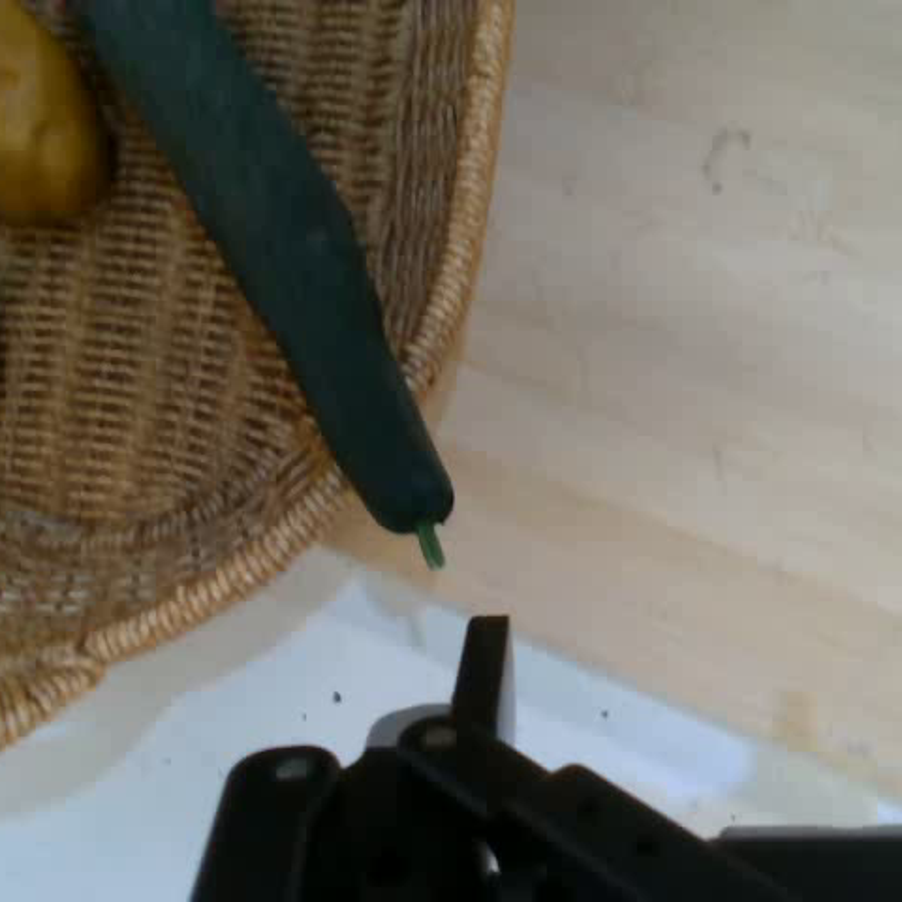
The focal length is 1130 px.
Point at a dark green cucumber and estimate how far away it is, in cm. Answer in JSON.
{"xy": [286, 245], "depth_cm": 27.4}
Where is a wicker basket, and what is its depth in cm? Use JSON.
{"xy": [153, 602], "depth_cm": 29.7}
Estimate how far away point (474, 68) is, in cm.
29.3
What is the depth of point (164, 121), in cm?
30.5
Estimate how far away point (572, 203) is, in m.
0.372
